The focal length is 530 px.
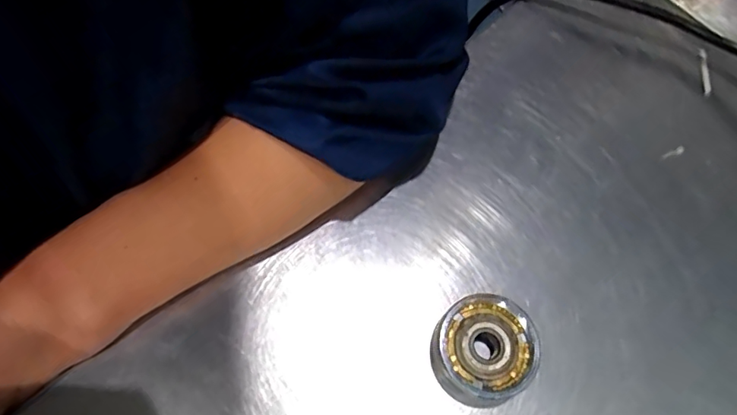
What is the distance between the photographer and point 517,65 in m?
0.34

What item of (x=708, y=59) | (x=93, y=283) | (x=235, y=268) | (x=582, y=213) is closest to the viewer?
(x=93, y=283)

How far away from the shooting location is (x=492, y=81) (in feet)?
1.11

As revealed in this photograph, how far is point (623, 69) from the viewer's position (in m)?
0.35

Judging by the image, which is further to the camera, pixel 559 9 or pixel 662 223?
pixel 559 9

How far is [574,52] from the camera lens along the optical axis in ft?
1.18

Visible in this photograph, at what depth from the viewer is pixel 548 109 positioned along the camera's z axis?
33.4 cm

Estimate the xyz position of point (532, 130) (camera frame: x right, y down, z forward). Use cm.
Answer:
(10.0, -4.7, 32.8)

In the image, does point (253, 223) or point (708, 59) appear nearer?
point (253, 223)

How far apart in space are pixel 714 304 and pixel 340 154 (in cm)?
21.7

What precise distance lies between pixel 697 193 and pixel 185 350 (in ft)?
1.00

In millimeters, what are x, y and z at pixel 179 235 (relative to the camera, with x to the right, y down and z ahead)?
(-88, 13, 247)

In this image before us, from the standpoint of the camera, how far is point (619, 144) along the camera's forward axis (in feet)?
1.08

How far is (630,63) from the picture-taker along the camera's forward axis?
0.36 m

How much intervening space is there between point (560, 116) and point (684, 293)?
4.84 inches

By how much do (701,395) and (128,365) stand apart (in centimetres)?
28.5

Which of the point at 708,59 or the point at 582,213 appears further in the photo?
the point at 708,59

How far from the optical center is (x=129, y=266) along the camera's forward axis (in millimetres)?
243

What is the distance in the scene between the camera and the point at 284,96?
24.9 centimetres

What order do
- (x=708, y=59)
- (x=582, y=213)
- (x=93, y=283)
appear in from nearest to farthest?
(x=93, y=283) → (x=582, y=213) → (x=708, y=59)

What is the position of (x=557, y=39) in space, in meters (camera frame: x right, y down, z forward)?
(0.128, -0.114, 0.363)

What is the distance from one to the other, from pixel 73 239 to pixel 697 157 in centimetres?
35.1

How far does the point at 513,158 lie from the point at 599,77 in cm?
8.7
